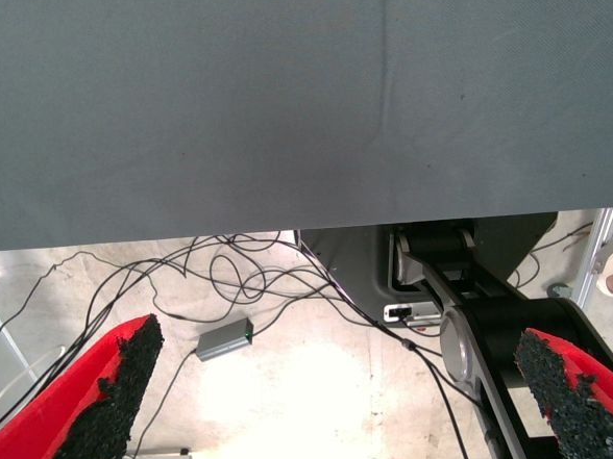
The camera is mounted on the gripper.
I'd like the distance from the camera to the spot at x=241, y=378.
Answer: Approx. 164 cm.
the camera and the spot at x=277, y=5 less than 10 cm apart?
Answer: No.
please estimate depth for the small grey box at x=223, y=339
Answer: Approx. 143 cm.
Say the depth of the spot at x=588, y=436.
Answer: Approx. 7 cm.
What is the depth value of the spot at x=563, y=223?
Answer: Approx. 131 cm.
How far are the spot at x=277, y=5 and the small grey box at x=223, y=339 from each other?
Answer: Approx. 135 cm.
